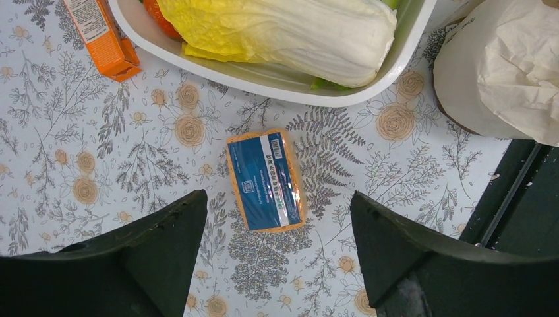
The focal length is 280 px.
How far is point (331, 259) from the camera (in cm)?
34.2
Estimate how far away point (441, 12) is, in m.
0.28
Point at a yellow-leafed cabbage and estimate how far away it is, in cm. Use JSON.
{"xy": [323, 36], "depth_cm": 21.0}
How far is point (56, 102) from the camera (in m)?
0.37
